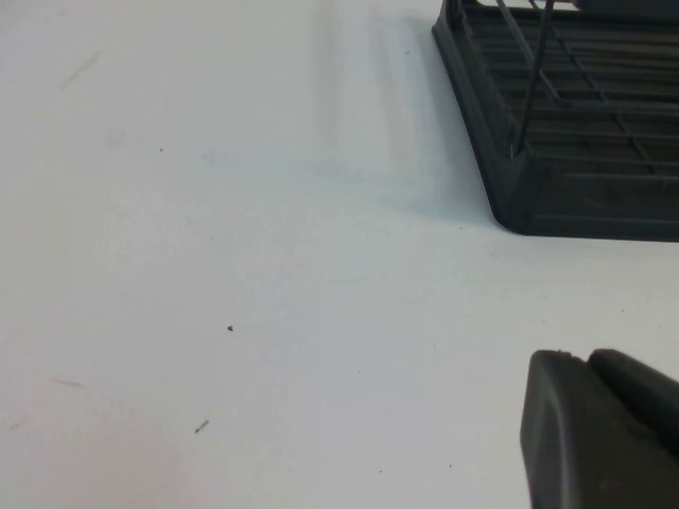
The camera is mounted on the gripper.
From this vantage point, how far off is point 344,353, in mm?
301 millimeters
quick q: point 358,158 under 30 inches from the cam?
yes
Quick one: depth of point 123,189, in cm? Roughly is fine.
39 centimeters
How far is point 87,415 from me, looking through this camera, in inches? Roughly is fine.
11 inches
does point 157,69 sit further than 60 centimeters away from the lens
no
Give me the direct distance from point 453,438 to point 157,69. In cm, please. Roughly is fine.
37 centimeters
